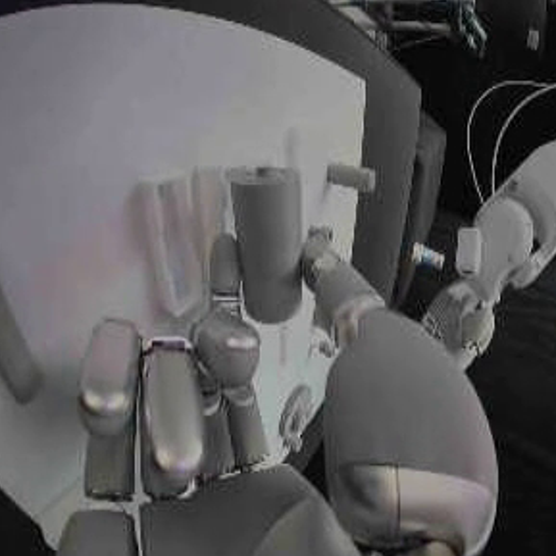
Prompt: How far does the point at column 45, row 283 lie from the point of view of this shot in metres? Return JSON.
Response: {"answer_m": 0.078}

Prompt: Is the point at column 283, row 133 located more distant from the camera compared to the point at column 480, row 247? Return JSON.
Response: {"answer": false}

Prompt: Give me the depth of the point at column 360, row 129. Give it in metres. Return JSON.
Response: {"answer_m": 0.291}

